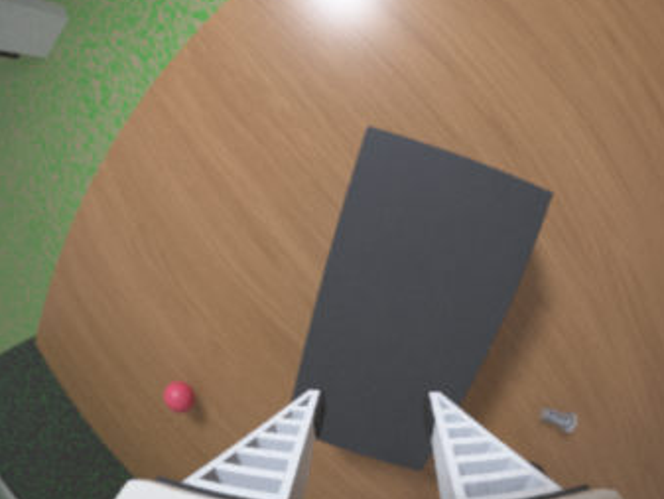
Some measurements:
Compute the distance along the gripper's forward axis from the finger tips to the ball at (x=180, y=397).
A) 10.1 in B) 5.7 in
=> B
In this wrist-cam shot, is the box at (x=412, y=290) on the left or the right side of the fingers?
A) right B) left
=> A
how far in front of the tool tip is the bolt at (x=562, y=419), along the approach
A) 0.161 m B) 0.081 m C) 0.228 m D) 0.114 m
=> D
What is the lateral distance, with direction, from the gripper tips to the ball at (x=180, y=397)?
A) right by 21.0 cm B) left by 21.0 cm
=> B
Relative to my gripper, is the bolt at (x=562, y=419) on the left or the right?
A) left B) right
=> B
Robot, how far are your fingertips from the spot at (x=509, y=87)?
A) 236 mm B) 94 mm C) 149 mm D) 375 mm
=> A
